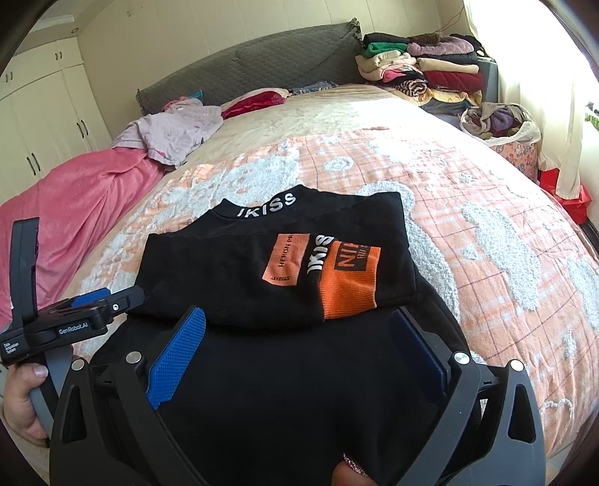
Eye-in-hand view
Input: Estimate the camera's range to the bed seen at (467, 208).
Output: approx. 10.3 in
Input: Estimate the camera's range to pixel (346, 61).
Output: approx. 56.4 in
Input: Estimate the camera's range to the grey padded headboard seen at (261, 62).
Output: approx. 58.0 in
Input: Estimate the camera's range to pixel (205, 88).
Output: approx. 62.2 in
